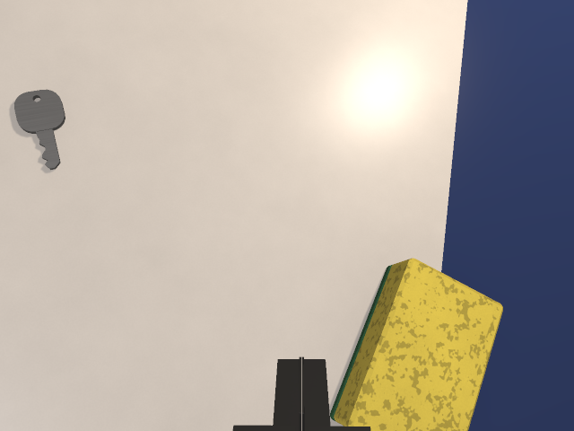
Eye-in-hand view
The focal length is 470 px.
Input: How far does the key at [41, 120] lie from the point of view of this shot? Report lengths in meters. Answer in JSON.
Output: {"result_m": 0.258}
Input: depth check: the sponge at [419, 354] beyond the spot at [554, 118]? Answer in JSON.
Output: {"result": false}
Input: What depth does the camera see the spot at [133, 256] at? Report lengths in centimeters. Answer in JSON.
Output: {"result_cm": 25.4}
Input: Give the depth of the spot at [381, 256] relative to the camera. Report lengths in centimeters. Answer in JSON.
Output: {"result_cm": 28.7}
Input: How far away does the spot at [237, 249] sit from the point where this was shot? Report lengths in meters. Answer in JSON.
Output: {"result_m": 0.268}
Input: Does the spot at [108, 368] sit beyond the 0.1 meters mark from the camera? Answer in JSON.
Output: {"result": true}
